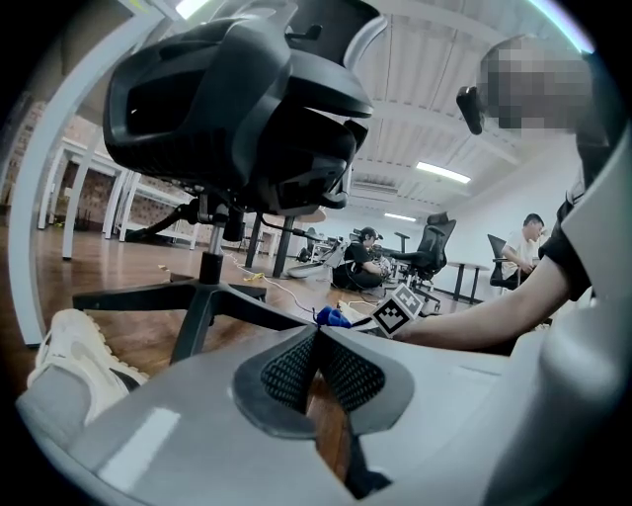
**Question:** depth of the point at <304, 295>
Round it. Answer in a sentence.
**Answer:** Looking through the camera, the point at <304, 295> is about 41 inches away.

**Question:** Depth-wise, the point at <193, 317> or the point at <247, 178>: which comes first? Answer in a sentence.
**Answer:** In the depth comparison of the point at <193, 317> and the point at <247, 178>, the closer one is the point at <247, 178>.

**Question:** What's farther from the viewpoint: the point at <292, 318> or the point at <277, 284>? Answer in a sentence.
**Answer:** In terms of distance to the camera, between the point at <292, 318> and the point at <277, 284> the larger belongs to the point at <277, 284>.

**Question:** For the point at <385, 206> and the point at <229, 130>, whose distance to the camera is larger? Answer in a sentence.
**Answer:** Of the point at <385, 206> and the point at <229, 130>, the camera is farther from the point at <385, 206>.

